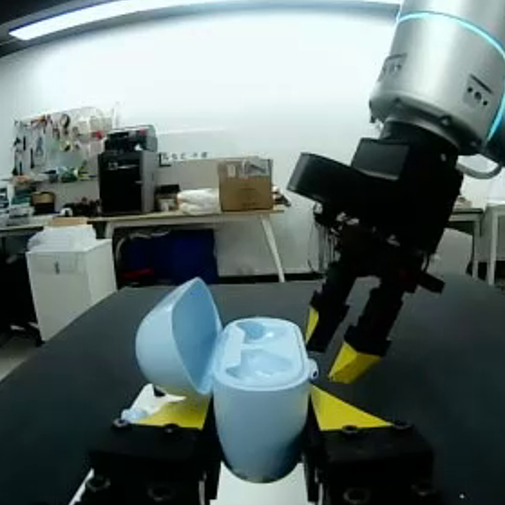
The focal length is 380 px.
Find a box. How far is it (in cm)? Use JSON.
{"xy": [247, 178], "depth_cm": 246.9}
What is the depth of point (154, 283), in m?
2.806
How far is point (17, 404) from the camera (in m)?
0.291
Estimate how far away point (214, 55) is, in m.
2.915
